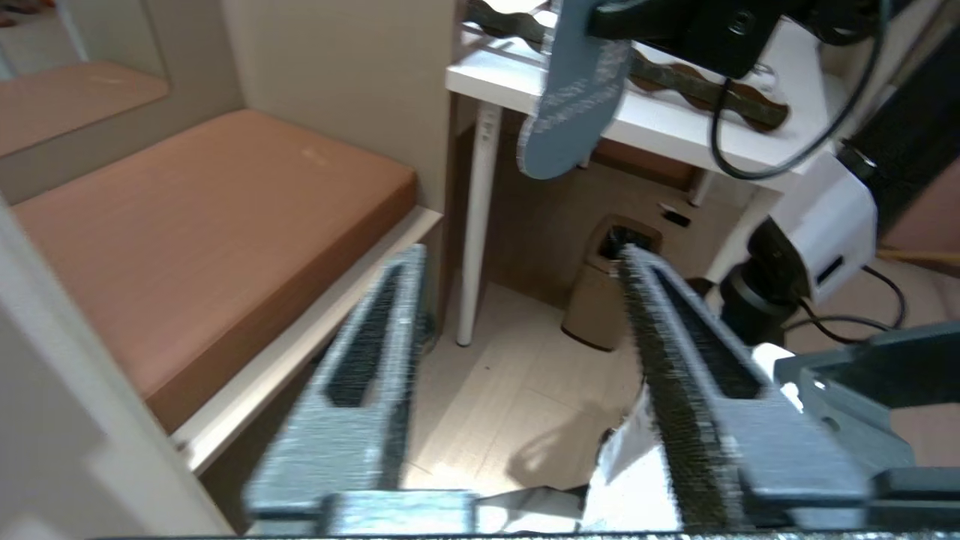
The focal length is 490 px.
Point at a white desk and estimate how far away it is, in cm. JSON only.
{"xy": [674, 113], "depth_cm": 74.8}
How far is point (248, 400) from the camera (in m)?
0.649
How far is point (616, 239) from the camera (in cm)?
127.2
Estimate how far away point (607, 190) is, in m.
1.926
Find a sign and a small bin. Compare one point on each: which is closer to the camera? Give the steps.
Sign: pixel (570, 97), depth ≈ 22.4 cm
Small bin: pixel (607, 292), depth ≈ 122.0 cm
Compare the depths: 22.4 < 122.0
Closer: sign
